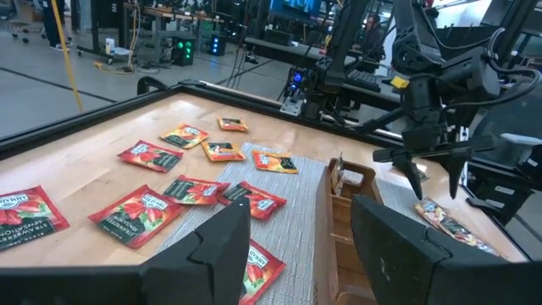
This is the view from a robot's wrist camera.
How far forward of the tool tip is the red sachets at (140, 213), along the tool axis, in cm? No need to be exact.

16 cm.

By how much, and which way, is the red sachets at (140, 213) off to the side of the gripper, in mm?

Left by 158 mm.

